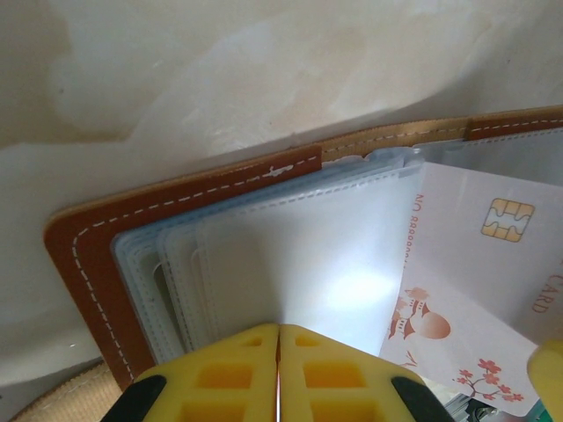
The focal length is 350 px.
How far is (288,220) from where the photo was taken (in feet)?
0.25

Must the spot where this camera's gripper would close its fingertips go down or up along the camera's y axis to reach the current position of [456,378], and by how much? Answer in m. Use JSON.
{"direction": "down", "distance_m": 0.018}

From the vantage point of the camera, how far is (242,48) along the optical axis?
0.06 meters

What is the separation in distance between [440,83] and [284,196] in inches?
2.12

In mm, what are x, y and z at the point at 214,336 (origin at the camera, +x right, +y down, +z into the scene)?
(-15, 29, 83)

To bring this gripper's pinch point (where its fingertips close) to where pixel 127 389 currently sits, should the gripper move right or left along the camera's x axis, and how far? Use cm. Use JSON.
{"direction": "left", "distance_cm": 2.7}

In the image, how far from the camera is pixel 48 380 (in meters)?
0.08

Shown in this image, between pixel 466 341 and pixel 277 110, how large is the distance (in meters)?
0.09

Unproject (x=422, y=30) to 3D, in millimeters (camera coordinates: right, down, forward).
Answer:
(33, -42, 78)

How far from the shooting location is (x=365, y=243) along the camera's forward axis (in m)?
0.09

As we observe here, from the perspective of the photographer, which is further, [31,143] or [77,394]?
[77,394]

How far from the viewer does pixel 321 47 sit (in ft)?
0.22

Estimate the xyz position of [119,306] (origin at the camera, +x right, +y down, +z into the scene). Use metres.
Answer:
(-0.032, 0.019, 0.071)

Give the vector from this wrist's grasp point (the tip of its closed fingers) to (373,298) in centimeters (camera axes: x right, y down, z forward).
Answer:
(2.8, -0.9, 0.9)

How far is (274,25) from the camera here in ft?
0.20

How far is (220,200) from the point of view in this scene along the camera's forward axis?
0.231 feet

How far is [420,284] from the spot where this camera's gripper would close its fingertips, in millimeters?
44

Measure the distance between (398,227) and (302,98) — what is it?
4.3 centimetres

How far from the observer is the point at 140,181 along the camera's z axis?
0.209ft

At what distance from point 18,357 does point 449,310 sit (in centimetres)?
10.7

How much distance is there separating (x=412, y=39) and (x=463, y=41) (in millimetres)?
18

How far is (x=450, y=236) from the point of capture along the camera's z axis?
90 mm

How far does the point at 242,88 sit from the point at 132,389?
0.06 meters

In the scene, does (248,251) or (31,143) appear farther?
(248,251)
